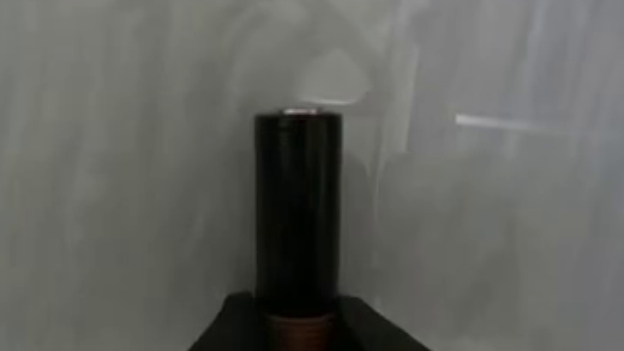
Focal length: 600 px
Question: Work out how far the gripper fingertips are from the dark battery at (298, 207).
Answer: About 3.1 centimeters.

